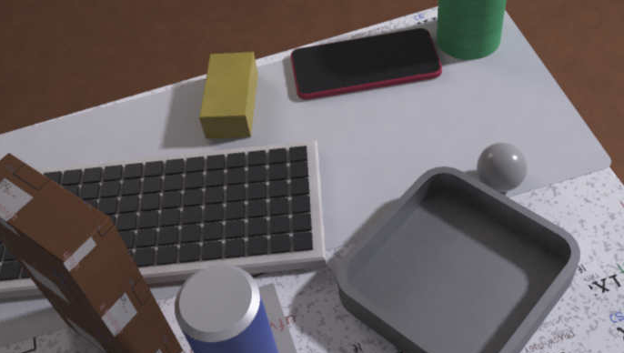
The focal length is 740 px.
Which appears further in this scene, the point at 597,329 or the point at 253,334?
the point at 597,329

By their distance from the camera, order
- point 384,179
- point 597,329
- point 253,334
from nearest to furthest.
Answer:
point 253,334 < point 597,329 < point 384,179

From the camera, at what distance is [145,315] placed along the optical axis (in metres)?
0.512

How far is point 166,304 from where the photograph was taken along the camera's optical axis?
1.990 ft

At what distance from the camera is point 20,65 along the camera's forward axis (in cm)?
223.2

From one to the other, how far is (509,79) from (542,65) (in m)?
0.038

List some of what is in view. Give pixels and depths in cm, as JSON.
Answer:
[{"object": "ball", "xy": [502, 166], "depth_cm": 61.0}, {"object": "tray", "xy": [457, 277], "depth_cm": 59.0}, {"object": "can", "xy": [229, 331], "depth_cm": 43.8}, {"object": "block", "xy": [229, 95], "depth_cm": 70.3}]

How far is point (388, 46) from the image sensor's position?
75.7 centimetres

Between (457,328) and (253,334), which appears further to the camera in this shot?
(457,328)

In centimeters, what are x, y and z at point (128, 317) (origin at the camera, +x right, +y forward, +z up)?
(-12.3, 49.7, -9.5)

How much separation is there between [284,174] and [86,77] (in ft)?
5.460

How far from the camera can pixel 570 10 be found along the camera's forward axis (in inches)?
84.35

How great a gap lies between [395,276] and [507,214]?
106 mm

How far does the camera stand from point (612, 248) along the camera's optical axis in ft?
1.956

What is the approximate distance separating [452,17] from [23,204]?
1.451 feet

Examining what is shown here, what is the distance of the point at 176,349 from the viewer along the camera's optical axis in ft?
1.865

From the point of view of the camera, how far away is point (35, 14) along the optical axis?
2379 mm

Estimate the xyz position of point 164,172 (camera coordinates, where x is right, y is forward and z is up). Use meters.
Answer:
(-0.135, 0.675, 0.004)
